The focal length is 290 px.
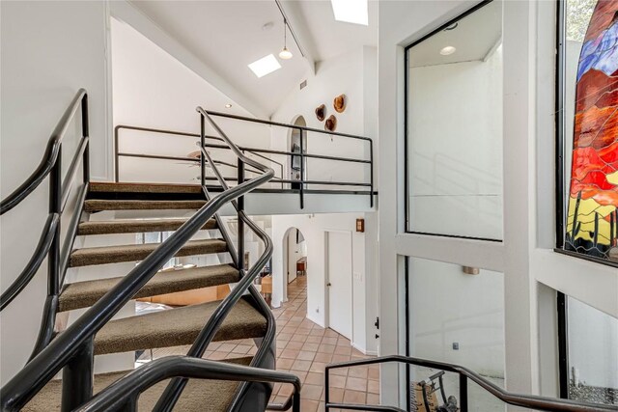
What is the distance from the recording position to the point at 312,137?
6473mm

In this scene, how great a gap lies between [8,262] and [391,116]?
9.52 ft

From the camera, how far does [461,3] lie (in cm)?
224

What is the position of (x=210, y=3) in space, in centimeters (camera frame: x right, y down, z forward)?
(-125, -257, 367)

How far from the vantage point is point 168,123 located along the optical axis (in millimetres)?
6176

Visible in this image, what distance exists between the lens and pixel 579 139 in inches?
55.0

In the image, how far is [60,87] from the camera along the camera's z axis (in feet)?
6.06

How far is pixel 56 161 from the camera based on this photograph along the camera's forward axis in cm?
143

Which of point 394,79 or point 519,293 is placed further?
point 394,79

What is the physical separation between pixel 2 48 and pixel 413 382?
12.5 feet

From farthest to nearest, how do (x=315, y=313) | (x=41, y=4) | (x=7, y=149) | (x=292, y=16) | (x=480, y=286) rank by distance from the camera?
1. (x=315, y=313)
2. (x=292, y=16)
3. (x=480, y=286)
4. (x=41, y=4)
5. (x=7, y=149)

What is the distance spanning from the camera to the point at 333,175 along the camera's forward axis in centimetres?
576

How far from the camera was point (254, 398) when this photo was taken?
1070 millimetres

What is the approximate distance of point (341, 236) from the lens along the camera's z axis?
18.9 feet

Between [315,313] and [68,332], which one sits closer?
[68,332]

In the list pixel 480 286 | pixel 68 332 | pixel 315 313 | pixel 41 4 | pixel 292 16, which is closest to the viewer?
pixel 68 332

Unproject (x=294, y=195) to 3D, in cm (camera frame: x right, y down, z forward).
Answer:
(-18, -13, 353)

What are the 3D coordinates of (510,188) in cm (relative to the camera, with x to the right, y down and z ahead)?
(129, -11, 186)

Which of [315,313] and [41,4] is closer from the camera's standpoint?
[41,4]

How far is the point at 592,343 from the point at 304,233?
5.50 meters

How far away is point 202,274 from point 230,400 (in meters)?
0.76

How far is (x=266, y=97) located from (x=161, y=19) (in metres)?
3.59

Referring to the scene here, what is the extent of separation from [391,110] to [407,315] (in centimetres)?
201
